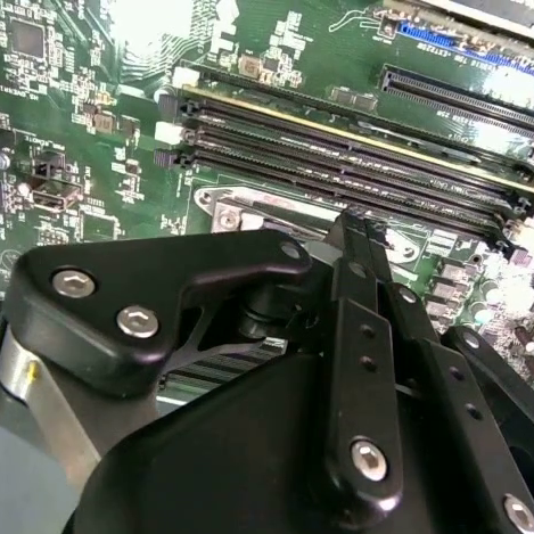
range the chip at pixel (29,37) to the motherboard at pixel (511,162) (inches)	8
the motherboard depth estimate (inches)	7
